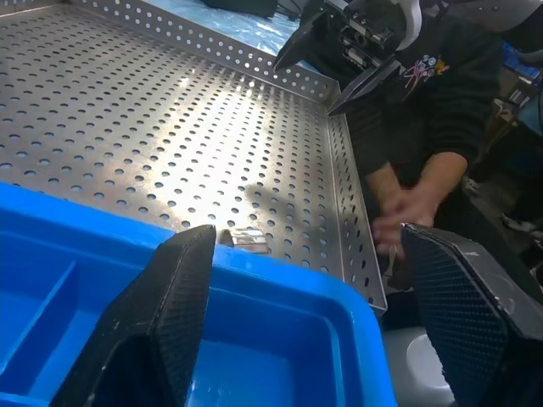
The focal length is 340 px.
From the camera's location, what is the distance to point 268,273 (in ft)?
0.456

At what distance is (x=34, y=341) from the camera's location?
11.7cm

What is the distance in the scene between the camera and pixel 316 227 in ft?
0.944

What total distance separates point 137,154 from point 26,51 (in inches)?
7.76

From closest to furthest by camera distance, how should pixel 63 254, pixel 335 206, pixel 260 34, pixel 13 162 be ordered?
pixel 63 254, pixel 13 162, pixel 335 206, pixel 260 34

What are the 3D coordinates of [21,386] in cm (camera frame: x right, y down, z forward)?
(-8.7, 6.4, 11.6)

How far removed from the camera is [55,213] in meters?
0.125

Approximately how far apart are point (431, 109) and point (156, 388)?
83.3 cm

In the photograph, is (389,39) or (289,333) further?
(389,39)

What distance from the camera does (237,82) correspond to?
48.2 centimetres

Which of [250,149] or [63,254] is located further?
[250,149]

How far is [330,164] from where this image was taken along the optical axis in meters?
0.382

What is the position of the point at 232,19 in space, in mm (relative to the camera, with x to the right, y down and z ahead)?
(-81, -420, 738)

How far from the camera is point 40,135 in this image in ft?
0.836

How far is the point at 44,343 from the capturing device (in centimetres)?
12.5

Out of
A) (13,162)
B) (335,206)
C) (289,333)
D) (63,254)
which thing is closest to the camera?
(63,254)

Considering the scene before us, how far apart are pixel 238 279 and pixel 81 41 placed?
41.9 centimetres

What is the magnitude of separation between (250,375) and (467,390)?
0.354 ft

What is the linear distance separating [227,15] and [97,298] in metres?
0.773

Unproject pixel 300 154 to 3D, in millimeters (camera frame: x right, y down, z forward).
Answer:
(36, -58, 376)

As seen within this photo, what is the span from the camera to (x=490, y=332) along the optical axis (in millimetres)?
63

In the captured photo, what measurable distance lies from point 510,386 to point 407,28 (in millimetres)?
280

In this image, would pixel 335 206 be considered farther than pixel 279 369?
Yes
